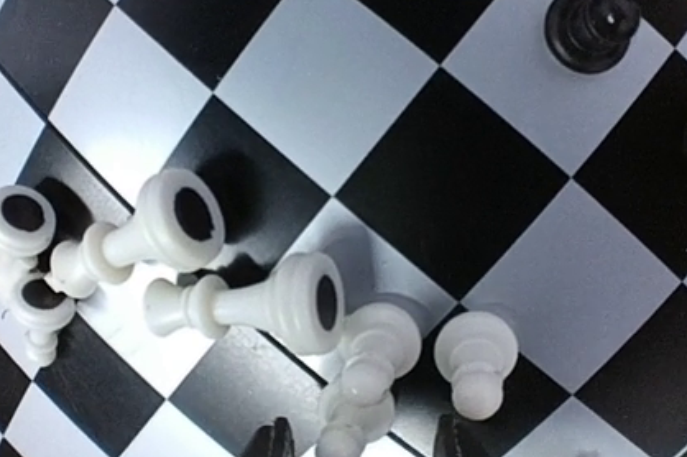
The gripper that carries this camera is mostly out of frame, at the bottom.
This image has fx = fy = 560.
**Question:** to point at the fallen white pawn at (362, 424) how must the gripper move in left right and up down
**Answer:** Slide 0.0 cm to the left and 0.5 cm up.

